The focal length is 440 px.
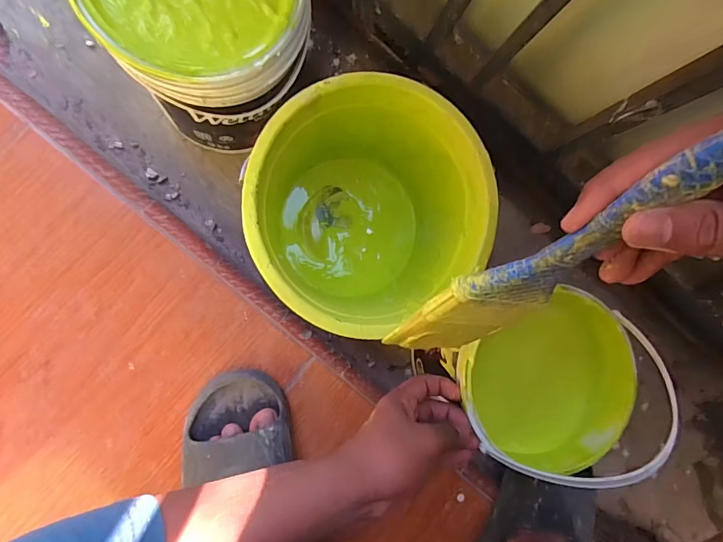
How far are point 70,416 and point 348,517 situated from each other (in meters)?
0.340

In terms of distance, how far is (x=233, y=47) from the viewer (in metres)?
0.358

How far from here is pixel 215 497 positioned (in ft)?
0.926

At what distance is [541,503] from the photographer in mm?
507

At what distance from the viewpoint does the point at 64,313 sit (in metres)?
0.478

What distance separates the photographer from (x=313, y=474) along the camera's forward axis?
316mm

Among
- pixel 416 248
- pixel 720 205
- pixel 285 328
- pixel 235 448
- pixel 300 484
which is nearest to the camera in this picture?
pixel 720 205

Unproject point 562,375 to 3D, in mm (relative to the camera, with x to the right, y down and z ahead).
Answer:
(222, 115, 489)

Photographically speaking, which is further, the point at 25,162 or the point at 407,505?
the point at 407,505

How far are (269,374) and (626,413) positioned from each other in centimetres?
37.8

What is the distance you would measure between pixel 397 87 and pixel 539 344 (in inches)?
12.62

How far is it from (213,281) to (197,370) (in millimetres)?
101

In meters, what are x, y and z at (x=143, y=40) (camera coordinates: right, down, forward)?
(-0.170, -0.179, 0.346)

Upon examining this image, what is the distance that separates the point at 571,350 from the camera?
48.4 centimetres

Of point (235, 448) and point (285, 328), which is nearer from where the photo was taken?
point (235, 448)

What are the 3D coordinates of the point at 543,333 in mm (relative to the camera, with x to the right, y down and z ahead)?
(207, 71, 503)

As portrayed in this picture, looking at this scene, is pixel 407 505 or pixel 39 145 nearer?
pixel 39 145

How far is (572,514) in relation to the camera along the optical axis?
515 mm

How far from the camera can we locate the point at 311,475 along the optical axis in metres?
0.315

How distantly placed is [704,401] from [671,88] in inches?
22.12

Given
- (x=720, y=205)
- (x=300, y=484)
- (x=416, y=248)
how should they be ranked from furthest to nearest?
(x=416, y=248) > (x=300, y=484) > (x=720, y=205)

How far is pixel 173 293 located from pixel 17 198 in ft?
0.617

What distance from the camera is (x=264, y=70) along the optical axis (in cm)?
36.7
